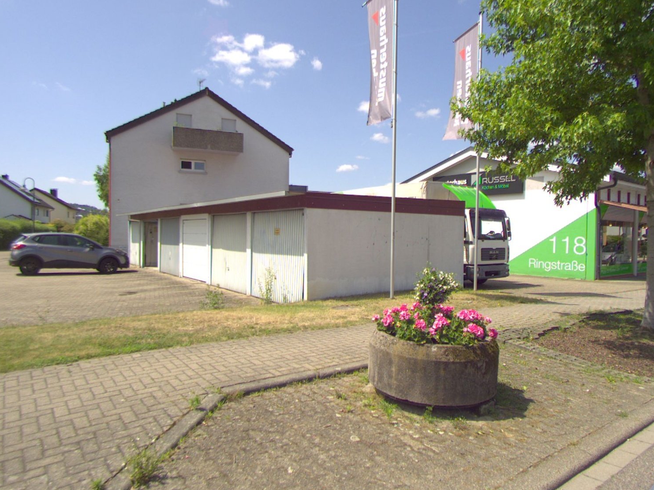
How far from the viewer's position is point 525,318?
7.41 metres

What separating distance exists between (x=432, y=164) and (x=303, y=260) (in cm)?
1677

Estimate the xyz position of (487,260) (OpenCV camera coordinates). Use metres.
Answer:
(5.13, 0.47, 13.85)

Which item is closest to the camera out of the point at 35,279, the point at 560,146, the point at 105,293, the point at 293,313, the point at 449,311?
the point at 560,146

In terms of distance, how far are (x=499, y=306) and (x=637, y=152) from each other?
3575mm

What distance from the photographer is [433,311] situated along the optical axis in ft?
26.8

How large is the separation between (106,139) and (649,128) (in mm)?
27443

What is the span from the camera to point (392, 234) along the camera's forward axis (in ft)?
34.5

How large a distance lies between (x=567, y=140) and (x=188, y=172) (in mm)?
25467

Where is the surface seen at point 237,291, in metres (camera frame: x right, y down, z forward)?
(-2.50, 1.25, 12.25)

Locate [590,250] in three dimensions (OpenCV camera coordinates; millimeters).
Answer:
(11088, 227, 18162)

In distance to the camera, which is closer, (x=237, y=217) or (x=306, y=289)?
(x=306, y=289)

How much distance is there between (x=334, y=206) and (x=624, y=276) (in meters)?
16.1

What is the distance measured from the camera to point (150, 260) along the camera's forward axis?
2082 cm

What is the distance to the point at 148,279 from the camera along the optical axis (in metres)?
15.4

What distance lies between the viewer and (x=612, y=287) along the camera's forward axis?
13.7 m

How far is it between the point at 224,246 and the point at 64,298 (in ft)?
13.8

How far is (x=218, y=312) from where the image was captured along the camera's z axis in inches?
294

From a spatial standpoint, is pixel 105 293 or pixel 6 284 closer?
pixel 105 293

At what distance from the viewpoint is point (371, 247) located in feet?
34.3

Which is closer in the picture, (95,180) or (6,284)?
(6,284)

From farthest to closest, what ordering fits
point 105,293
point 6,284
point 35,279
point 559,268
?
point 559,268 > point 35,279 > point 6,284 > point 105,293

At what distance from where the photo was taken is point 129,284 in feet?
45.1
